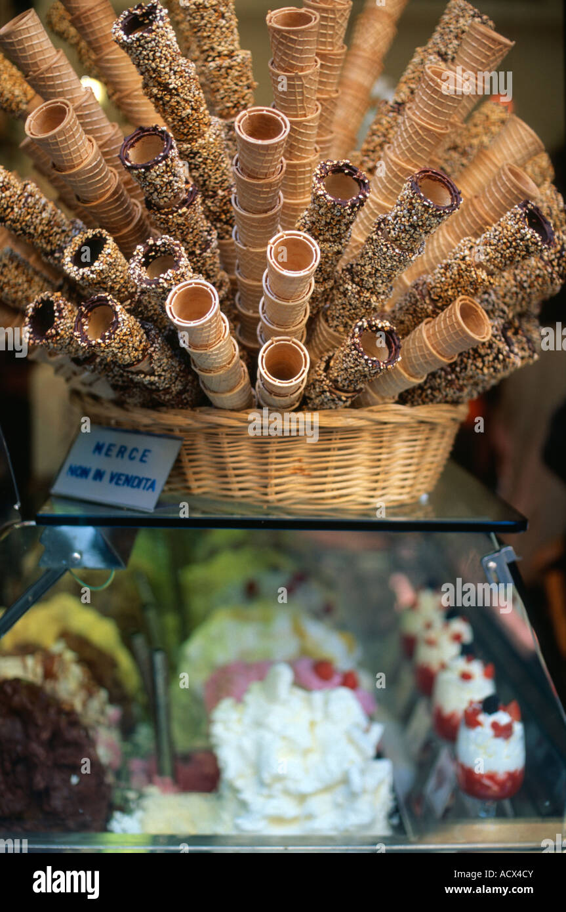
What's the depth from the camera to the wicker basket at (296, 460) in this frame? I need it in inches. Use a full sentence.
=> From where the picture was taken, the wicker basket at (296, 460) is about 34.3 inches away.
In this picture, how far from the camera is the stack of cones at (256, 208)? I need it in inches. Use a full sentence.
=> The camera depth at the stack of cones at (256, 208) is 31.1 inches.
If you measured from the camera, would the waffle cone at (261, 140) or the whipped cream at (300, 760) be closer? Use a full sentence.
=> Of the whipped cream at (300, 760) and the waffle cone at (261, 140), the one nearer the lens is the waffle cone.
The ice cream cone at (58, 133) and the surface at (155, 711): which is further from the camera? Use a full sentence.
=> From the camera's viewpoint, the farther of the ice cream cone at (58, 133) and the surface at (155, 711) is the surface at (155, 711).
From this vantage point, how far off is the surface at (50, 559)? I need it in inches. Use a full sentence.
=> The camera depth at the surface at (50, 559) is 34.5 inches.
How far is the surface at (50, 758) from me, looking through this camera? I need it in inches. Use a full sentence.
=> The camera sees the surface at (50, 758) at a depth of 35.8 inches.
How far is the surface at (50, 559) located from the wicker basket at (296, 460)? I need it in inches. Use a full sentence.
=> Going straight from the surface at (50, 559) to the wicker basket at (296, 460) covers 10.6 inches.
